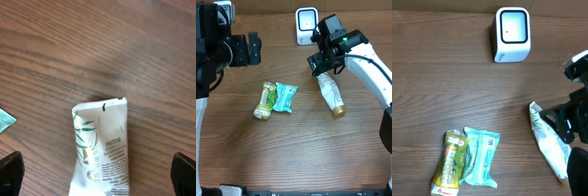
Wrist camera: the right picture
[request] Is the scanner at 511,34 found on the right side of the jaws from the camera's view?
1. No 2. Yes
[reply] 2. Yes
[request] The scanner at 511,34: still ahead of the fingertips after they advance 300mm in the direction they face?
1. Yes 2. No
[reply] 1. Yes
